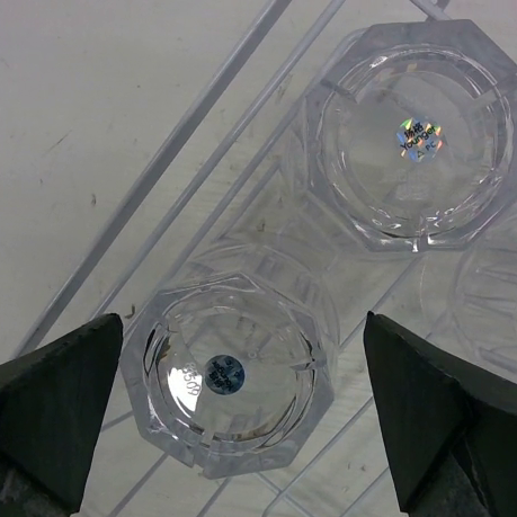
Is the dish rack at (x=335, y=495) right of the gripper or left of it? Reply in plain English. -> Right, I think.
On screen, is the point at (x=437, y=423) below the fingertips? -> Yes.
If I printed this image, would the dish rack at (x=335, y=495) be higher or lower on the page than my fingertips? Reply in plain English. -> The dish rack at (x=335, y=495) is lower in the image.
